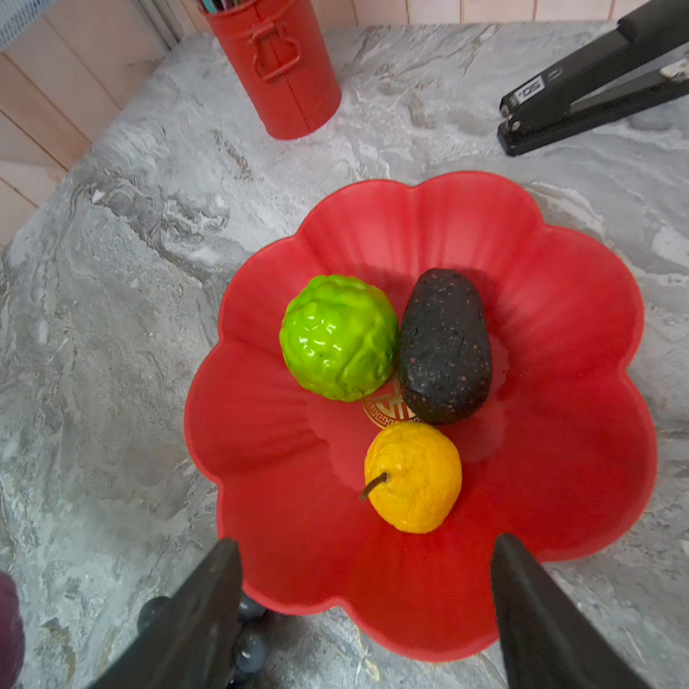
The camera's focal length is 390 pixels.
Trimming the image from the bottom edge upward, which of the small yellow fruit at <412, 453> or the dark avocado stays visible longer?
Answer:
the dark avocado
To put the red fruit bowl at <557, 443> at the image centre by sliding the object itself, should it move left or right?
Answer:
left
Which side of the dark avocado is its near side to the gripper, right or left, as the camera sees it?
Answer:
left
